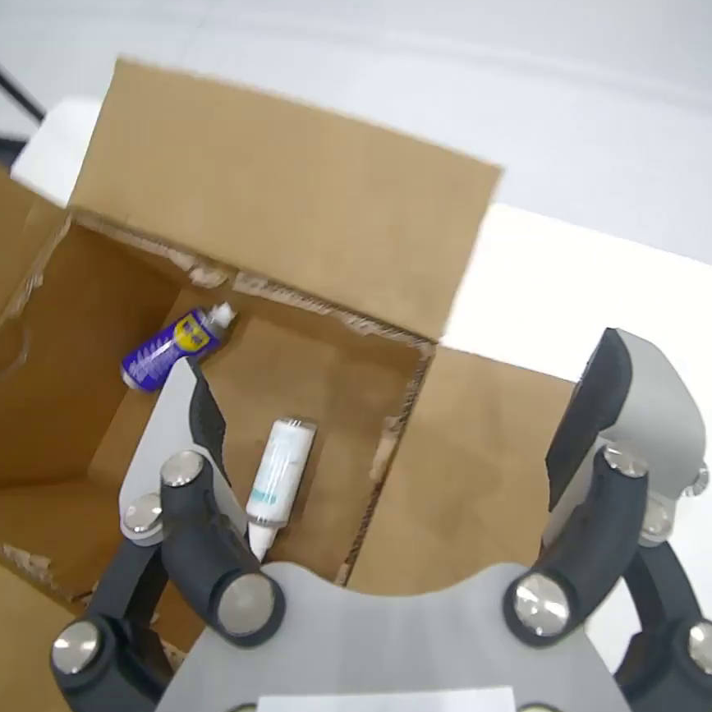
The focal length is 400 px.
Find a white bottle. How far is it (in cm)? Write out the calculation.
Pixel: (284, 470)
Opposite edges: (254, 481), (296, 494)
Size in pixels = √((296 − 254)² + (494 − 481)²) = 44 px
True size ≈ 3.8 cm
Distance = focal length × true size ÷ size in pixels = 400 × 3.8 ÷ 44 = 34.5 cm
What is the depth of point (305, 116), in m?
0.268
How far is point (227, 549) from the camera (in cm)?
6.8
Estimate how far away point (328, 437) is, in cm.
38.7
